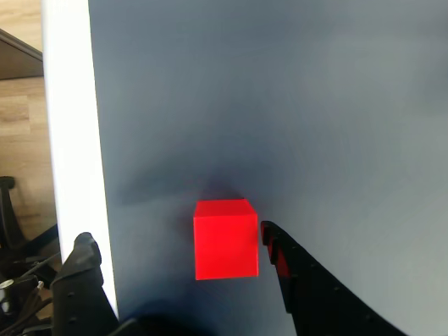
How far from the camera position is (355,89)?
16.7 cm

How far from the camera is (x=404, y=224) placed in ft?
0.59

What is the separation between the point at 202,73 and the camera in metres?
0.17

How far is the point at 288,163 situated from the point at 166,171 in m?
0.10

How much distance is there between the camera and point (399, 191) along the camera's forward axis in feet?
0.58

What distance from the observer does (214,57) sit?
166mm

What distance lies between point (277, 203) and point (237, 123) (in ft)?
0.25

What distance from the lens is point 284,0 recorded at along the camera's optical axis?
0.527 ft

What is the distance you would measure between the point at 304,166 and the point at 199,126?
3.71 inches

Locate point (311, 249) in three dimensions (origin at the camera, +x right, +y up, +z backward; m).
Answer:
(0.076, -0.070, -0.182)

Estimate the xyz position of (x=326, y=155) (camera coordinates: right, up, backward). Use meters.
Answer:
(0.086, 0.011, -0.174)

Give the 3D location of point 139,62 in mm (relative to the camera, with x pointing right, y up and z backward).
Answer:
(-69, 85, -167)

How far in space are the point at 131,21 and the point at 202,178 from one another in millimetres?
140

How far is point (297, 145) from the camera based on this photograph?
0.569 feet

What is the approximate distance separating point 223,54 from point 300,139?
3.69 inches

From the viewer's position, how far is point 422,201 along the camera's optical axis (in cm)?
17.9

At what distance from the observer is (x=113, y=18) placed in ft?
0.54

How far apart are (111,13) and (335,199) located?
0.789 ft
